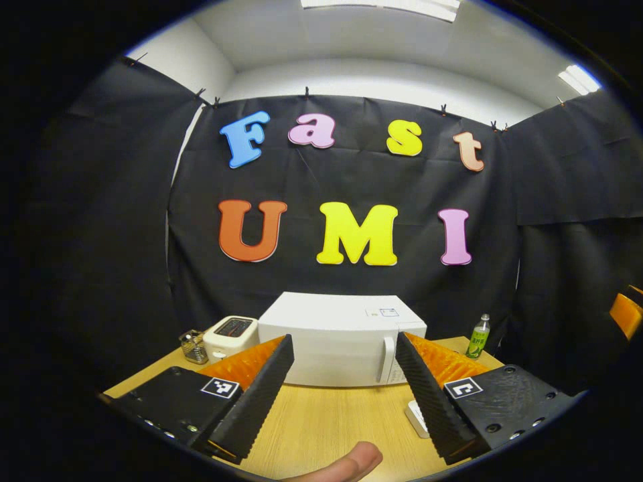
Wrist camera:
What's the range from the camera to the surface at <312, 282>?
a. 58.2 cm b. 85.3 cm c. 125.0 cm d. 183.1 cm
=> b
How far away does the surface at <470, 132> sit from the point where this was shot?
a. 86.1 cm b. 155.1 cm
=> a
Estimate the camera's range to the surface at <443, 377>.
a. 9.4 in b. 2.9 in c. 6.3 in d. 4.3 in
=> b
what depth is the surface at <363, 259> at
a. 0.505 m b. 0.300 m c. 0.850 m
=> c
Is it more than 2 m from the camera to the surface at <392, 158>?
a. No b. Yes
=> a
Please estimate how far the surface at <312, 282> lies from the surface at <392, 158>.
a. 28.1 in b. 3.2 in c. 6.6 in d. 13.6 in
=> a
